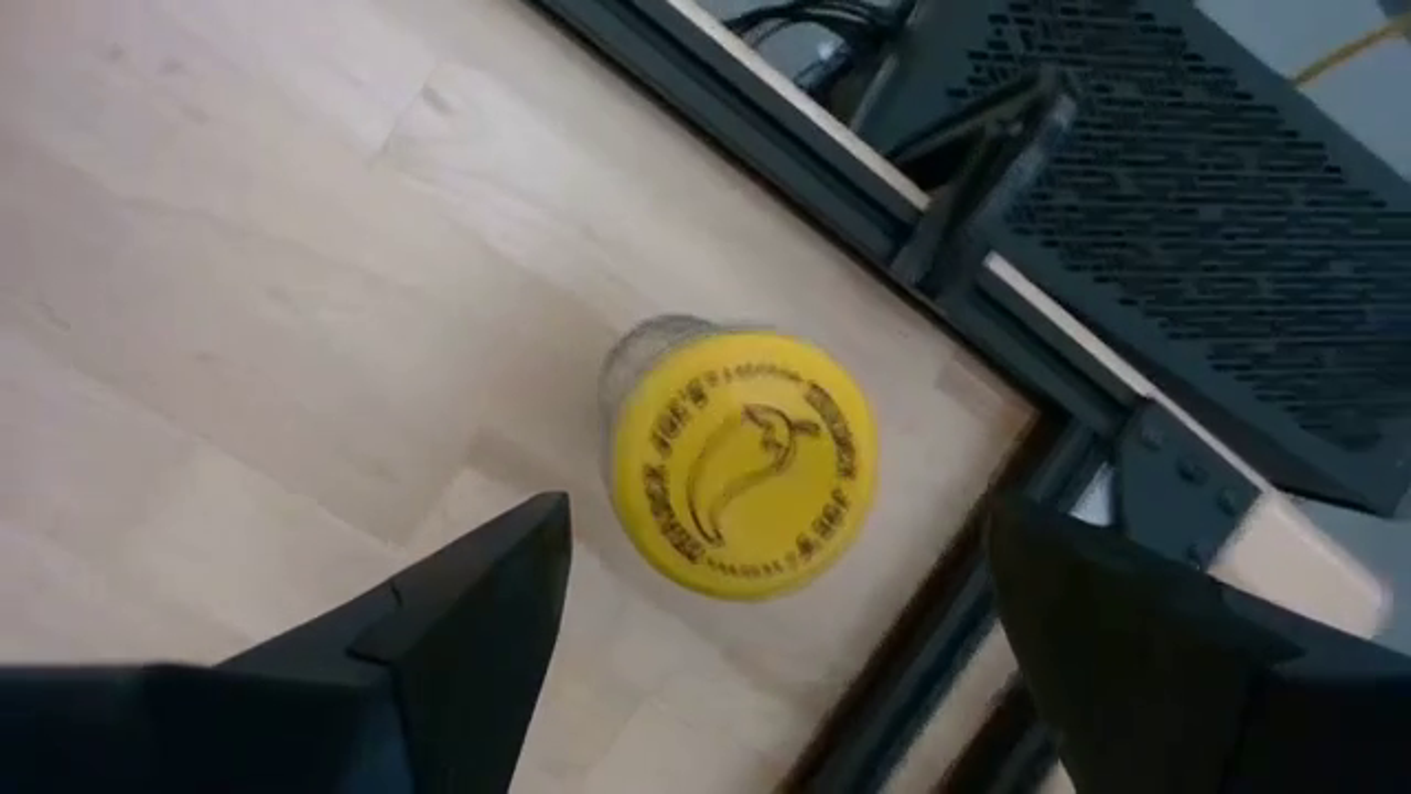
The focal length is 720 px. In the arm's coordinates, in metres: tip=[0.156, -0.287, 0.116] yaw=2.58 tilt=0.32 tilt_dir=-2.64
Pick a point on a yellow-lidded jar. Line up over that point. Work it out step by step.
Yellow-lidded jar: pixel (741, 433)
Where the gripper would land: (755, 497)
Offset right in the picture: about -0.002 m
Offset up in the picture: about 0.011 m
Picture right, in the arm's axes = (cos(yaw), sin(yaw)) = (cos(2.58), sin(2.58)) = (-0.846, 0.533)
Picture up, in the arm's axes = (-sin(yaw), cos(yaw)) = (-0.533, -0.846)
Move = offset right * picture right + offset up * picture up = -0.002 * (-0.846, 0.533) + 0.011 * (-0.533, -0.846) = (-0.004, -0.010) m
Target = tip + move = (0.156, -0.287) + (-0.004, -0.010) = (0.152, -0.297) m
Length of the move = sqrt((-0.004)^2 + (-0.010)^2) = 0.011 m
Already lined up (within 0.02 m)? 0.011 < 0.02, so yes
